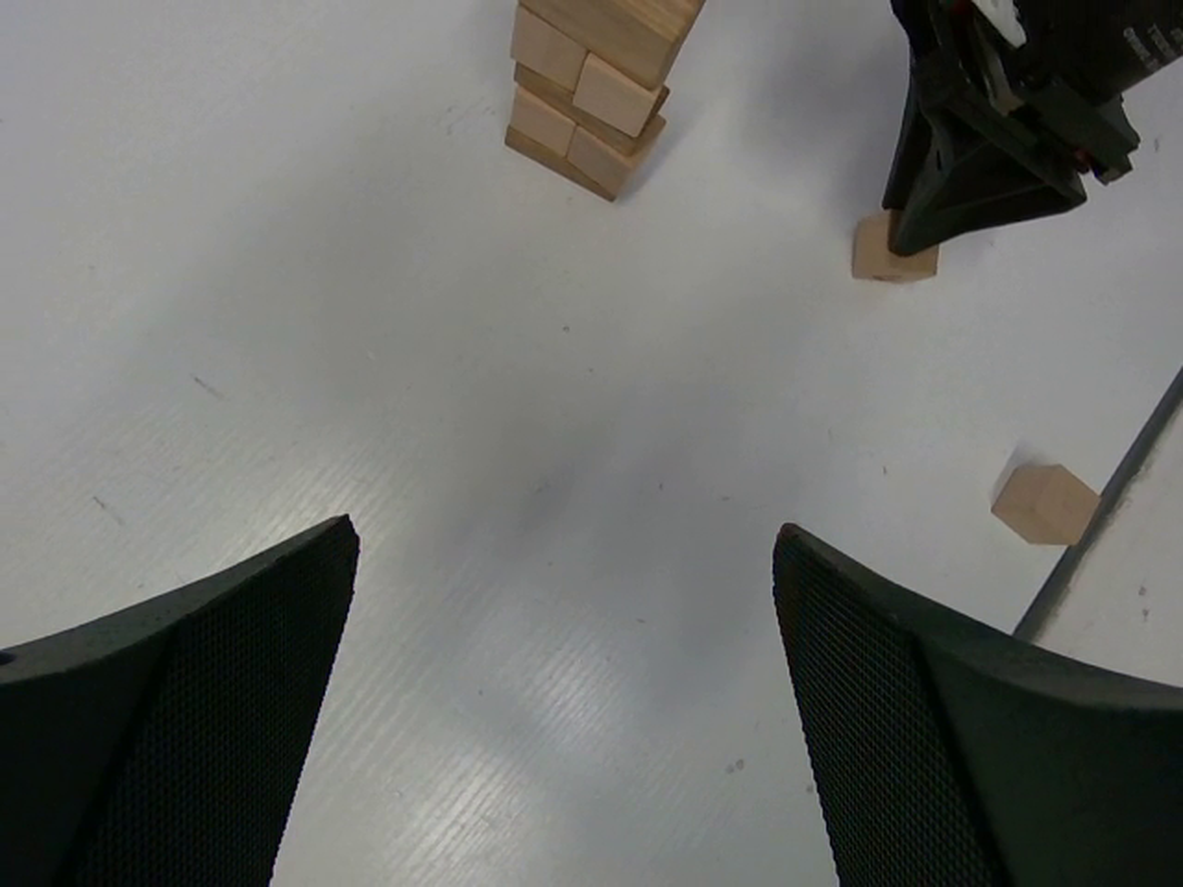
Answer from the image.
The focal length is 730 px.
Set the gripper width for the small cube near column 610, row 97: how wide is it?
3.1 cm
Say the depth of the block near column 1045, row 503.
36.0 cm
